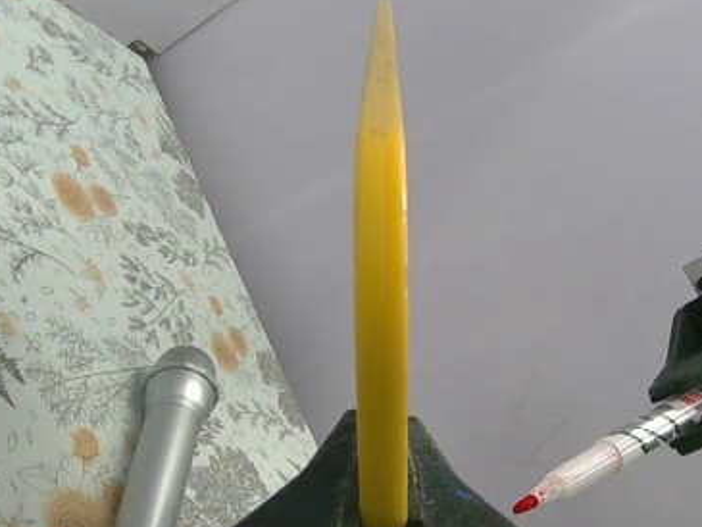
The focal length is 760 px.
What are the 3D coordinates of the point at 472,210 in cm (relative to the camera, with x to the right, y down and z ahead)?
(12.5, -5.3, 77.9)

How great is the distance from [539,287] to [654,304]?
0.112m

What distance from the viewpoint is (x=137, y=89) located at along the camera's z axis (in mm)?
795

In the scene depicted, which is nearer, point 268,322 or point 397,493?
point 397,493

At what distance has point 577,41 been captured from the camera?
2.521 feet

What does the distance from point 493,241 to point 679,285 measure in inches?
7.31

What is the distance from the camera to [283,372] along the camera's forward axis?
79.7 cm

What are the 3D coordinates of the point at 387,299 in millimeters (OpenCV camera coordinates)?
(4, 4, 86)

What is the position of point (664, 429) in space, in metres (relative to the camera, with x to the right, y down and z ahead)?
(0.086, 0.046, 0.199)

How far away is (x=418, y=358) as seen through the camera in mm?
775

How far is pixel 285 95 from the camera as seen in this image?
33.85 inches

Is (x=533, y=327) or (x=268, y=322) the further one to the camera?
(x=268, y=322)

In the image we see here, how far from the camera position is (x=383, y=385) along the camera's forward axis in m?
0.089

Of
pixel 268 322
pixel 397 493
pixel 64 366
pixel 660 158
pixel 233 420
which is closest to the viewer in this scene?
pixel 397 493

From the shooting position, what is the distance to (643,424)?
19.9cm

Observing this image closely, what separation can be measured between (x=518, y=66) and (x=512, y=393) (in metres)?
0.333

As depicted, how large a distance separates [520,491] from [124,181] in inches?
18.50

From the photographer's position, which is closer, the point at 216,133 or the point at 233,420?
the point at 233,420

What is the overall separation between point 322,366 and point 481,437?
18.4 centimetres

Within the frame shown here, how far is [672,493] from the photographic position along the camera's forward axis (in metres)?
0.683

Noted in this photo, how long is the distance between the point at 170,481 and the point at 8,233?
0.598 ft

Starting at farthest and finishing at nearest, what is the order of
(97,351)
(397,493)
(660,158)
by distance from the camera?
(660,158) > (97,351) > (397,493)

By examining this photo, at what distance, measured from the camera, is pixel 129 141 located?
0.712 meters
